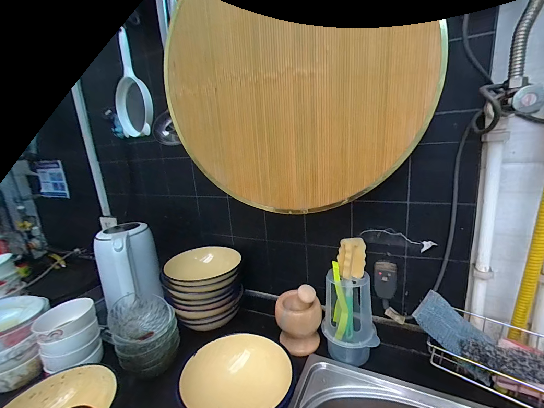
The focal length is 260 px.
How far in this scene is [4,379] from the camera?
51.0cm

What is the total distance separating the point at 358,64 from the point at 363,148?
0.425 feet

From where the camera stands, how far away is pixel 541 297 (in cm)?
43.8

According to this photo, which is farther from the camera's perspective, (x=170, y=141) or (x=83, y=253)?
(x=83, y=253)

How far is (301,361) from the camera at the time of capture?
57.1 centimetres

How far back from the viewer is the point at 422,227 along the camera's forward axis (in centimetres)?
51.8

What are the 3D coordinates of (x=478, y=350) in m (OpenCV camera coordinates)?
(0.290, 0.206, 0.367)

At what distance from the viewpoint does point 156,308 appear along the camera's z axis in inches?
24.09

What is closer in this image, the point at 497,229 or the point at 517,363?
the point at 517,363

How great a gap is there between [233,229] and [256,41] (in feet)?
1.507

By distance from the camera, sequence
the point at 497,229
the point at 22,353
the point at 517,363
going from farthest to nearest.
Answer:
the point at 22,353 → the point at 497,229 → the point at 517,363

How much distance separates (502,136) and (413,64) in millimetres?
185

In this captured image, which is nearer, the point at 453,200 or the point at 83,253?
the point at 453,200

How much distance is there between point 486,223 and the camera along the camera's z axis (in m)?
0.446

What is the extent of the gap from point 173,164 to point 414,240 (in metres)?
0.672

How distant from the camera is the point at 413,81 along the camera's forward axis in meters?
0.394

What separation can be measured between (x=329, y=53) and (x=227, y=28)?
17.4 cm

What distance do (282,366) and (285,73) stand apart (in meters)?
0.505

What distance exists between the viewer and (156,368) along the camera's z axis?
53.0 centimetres

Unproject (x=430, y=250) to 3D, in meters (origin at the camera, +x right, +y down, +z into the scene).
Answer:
(0.314, 0.093, 0.515)

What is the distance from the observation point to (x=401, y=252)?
0.540 meters

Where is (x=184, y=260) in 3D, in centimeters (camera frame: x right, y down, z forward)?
(-22.7, 14.7, 67.7)

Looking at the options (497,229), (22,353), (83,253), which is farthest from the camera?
(83,253)
